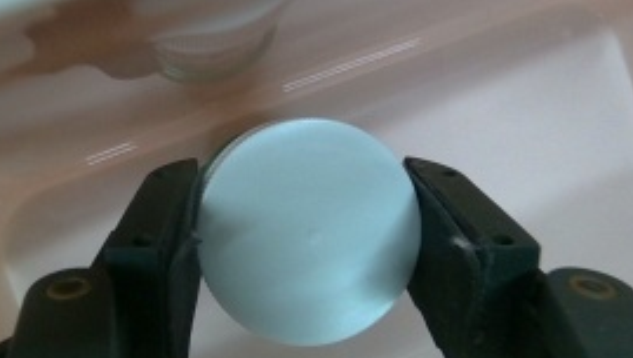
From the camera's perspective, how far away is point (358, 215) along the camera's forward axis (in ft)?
0.297

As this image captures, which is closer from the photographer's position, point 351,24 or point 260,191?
point 260,191

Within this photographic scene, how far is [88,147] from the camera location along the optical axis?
14.3cm

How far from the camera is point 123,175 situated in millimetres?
147

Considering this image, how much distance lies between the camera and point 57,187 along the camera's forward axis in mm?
143

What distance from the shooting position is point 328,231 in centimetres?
8.9

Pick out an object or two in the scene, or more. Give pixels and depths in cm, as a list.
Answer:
- pink box floor [528, 121]: 17.0 cm

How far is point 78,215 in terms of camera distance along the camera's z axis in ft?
0.476

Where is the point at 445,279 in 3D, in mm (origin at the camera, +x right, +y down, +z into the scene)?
(20, 16, 84)

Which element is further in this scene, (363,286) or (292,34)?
(292,34)

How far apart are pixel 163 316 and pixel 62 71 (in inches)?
3.91

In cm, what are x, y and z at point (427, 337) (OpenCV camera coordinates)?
(3.5, 5.1, 17.0)

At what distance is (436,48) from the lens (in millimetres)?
162

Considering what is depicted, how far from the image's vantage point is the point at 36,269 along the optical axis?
144 mm

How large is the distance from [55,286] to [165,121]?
0.089 m

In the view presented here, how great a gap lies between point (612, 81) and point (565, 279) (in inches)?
4.98

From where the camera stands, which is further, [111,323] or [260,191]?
[260,191]

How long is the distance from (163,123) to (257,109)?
0.028 meters
